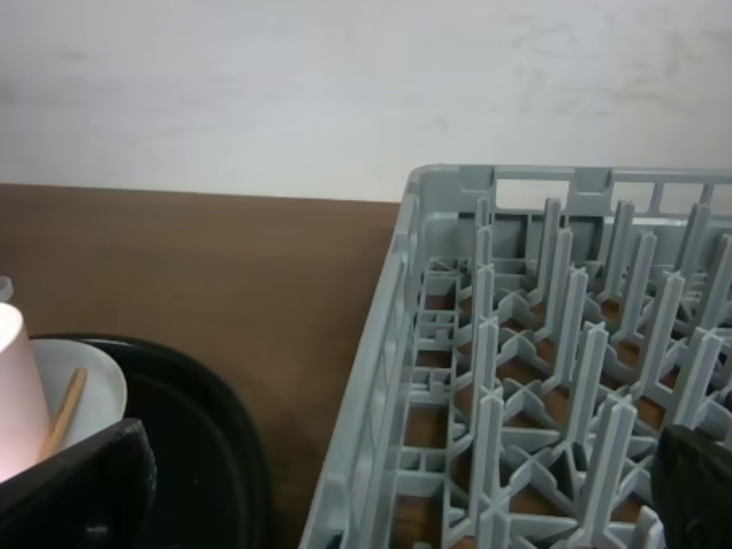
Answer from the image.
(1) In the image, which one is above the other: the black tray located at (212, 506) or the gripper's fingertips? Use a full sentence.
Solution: The gripper's fingertips appear above the black tray located at (212, 506) in the image.
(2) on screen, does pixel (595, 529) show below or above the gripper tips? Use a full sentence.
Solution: Pixel (595, 529) appears below the gripper tips in the photo.
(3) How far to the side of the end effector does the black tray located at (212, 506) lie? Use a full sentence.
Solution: Taken left-right from the claw, the black tray located at (212, 506) is located 4.0 inches left.
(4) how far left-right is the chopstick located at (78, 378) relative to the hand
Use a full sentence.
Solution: The side-to-side move that centers the gripper on the chopstick located at (78, 378) is 8.4 inches left.
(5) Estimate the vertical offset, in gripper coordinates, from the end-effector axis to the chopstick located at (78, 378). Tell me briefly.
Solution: It's 5.7 inches down in the gripper's frame.
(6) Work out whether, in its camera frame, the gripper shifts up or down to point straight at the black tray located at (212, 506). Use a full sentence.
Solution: To face the black tray located at (212, 506) head-on, the arm should shift in its camera frame down.
